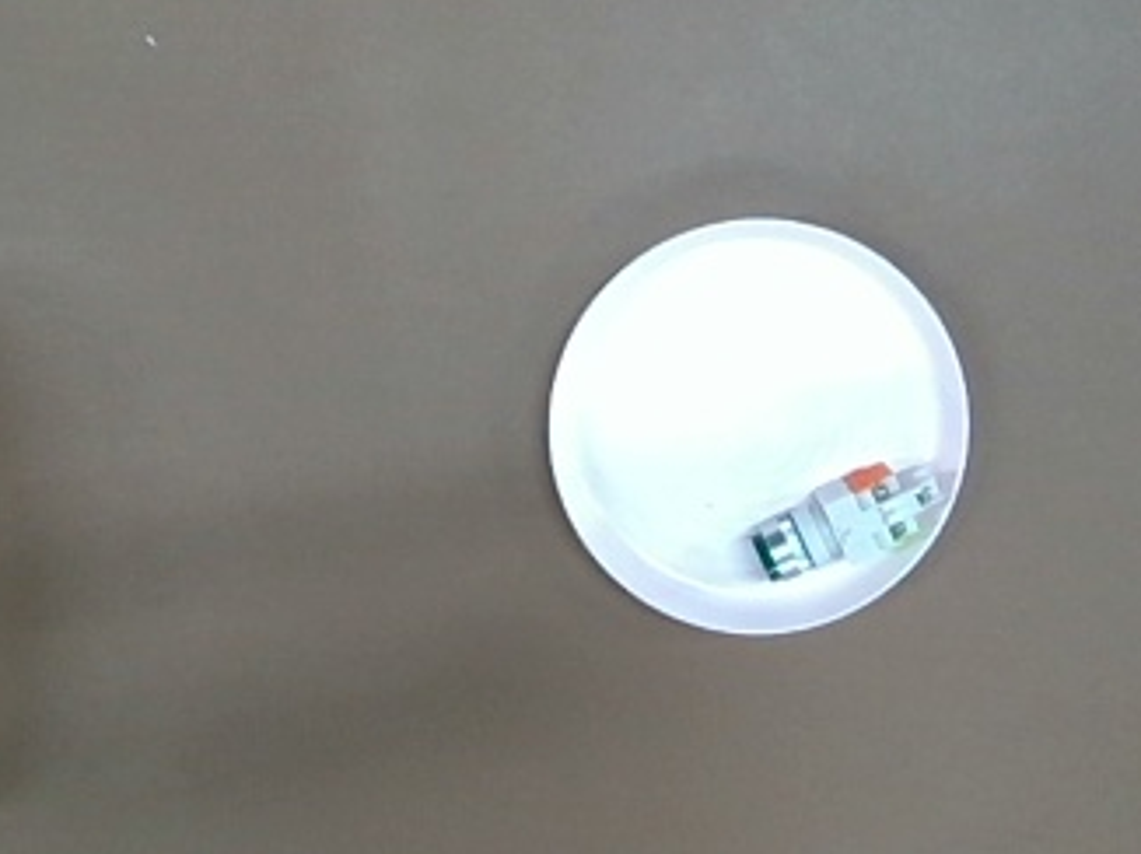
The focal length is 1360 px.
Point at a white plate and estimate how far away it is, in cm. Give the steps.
Pixel: (757, 358)
Edges: (551, 427), (967, 427)
Span in pixels = 967 - 551 = 416 px
True span ~ 18.5 cm
Distance from the camera = focal length * true span / span in pixels = 1360 * 18.5 / 416 = 60.5 cm
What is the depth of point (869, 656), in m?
0.625
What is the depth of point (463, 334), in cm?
61.4
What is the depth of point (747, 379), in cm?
60.9
